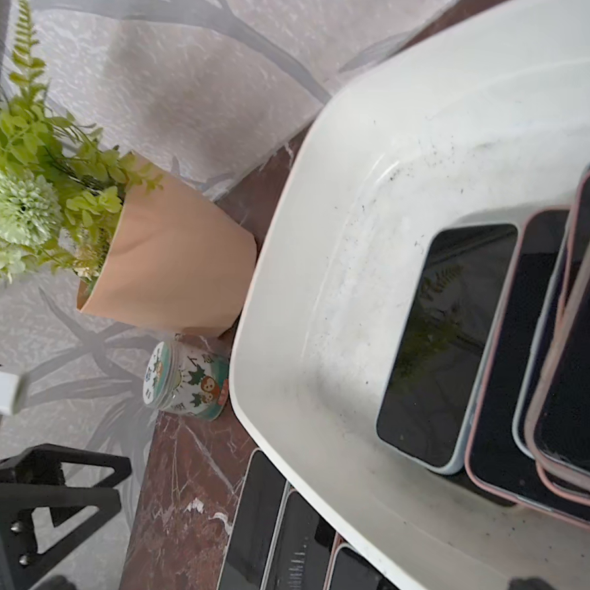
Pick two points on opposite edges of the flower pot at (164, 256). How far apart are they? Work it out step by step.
Physical size: about 16.5 cm
Opposite edges: (150, 328), (207, 200)
Size in pixels = sqrt((207 - 150)^2 + (328 - 200)^2) = 140 px
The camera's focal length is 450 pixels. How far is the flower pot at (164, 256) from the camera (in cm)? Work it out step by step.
Depth = focal length * physical size / size in pixels = 450 * 16.5 / 140 = 53.0 cm
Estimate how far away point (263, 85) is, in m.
0.593
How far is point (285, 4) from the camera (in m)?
0.486
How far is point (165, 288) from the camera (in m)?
0.523
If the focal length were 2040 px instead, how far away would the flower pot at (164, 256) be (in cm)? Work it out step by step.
Depth = focal length * physical size / size in pixels = 2040 * 16.5 / 140 = 240.4 cm
